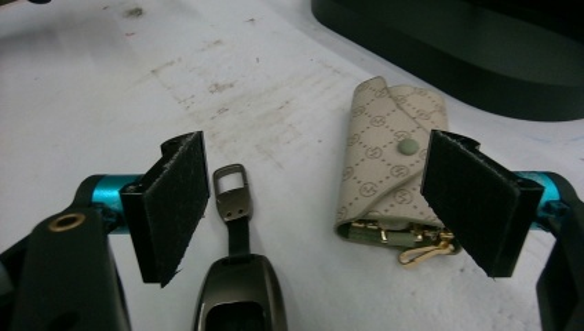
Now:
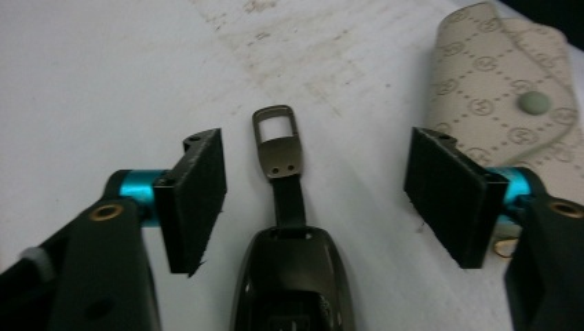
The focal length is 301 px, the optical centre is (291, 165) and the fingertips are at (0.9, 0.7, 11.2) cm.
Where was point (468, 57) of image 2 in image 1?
[367, 116]
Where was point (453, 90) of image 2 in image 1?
[357, 141]
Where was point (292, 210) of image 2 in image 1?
[239, 243]
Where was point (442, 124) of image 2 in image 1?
[348, 168]
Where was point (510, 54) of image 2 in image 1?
[394, 113]
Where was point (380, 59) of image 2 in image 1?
[314, 121]
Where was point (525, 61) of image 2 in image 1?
[404, 117]
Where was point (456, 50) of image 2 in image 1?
[360, 112]
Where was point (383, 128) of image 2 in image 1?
[315, 175]
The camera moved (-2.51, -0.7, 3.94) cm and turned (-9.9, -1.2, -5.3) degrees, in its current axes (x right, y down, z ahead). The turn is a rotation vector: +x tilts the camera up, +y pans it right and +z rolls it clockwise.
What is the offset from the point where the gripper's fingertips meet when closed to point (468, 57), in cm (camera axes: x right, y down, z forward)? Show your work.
Same point in image 1: (367, 116)
Lens distortion: small
Without the rotation = (367, 116) rotated by (9.9, 1.2, 5.3) degrees = (384, 68)
Disparity in x = 384 - 468 = -84 px
Pixels from centre = 384 - 291 = 93 px
Depth = (focal length * move right - pixels from centre * move ahead) / disparity = (301 * (-2.51) - 93 * 3.94) / (-84) = (-755.51 - 366.42) / (-84) = -1121.93 / (-84) = 13.4 cm
Right of the camera = (x - centre x) * depth / focal length = (468 - 291) * 13.4 / 301 = 7.9 cm
Down from the camera = (y - centre y) * depth / focal length = (57 - 165) * 13.4 / 301 = -4.8 cm
Offset = (right, down, depth) - fingertips = (7.9, -4.8, 13.4) - (0.9, 0.7, 11.2) = (7.0, -5.5, 2.2) cm
Between the fingers? no
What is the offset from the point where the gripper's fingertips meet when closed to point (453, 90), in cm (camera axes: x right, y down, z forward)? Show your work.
Same point in image 1: (357, 141)
Lens distortion: small
Without the rotation = (357, 141) rotated by (9.9, 1.2, 5.3) degrees = (370, 94)
Disparity in x = 370 - 453 = -83 px
Pixels from centre = 370 - 291 = 79 px
Depth = (focal length * move right - pixels from centre * move ahead) / disparity = (301 * (-2.51) - 79 * 3.94) / (-83) = (-755.51 - 311.26) / (-83) = -1066.77 / (-83) = 12.9 cm
Right of the camera = (x - centre x) * depth / focal length = (453 - 291) * 12.9 / 301 = 6.9 cm
Down from the camera = (y - centre y) * depth / focal length = (90 - 165) * 12.9 / 301 = -3.2 cm
Offset = (right, down, depth) - fingertips = (6.9, -3.2, 12.9) - (0.9, 0.7, 11.2) = (6.0, -3.9, 1.7) cm
Between the fingers? no
